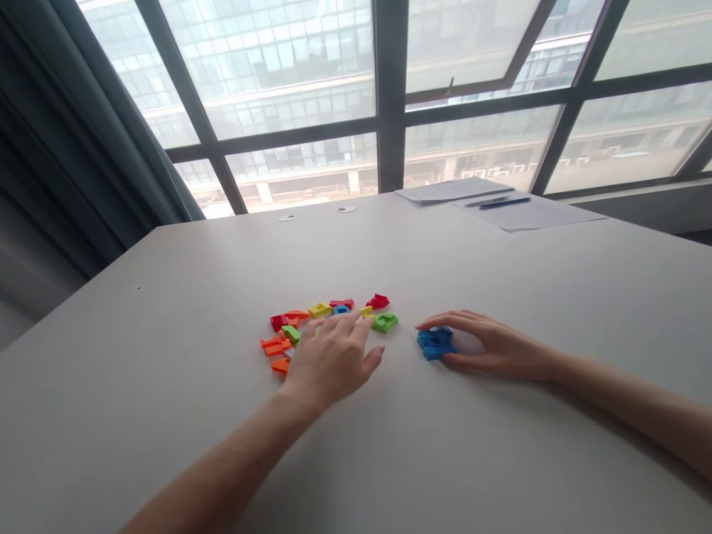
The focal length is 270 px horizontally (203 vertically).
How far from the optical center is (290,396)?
225mm

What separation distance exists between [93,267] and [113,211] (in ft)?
1.321

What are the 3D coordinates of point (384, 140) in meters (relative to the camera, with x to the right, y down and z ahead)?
(0.113, -0.738, 1.295)

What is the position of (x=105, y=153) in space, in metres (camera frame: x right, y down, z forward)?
(-0.942, -0.568, 0.938)

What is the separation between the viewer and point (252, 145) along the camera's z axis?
3.981 ft

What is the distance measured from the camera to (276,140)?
3.970 feet

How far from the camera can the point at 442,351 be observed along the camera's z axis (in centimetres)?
33.2

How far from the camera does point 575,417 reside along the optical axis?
27.0 cm

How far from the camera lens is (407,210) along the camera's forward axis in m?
0.844

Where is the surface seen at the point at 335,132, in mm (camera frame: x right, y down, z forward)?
(-102, -801, 1291)

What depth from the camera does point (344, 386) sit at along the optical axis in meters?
0.263

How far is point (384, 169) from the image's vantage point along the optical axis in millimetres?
1376

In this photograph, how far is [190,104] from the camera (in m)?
1.052

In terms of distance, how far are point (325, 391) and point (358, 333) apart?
8.9cm

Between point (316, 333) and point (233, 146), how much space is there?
1255 mm

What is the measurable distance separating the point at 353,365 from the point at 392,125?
4.420ft
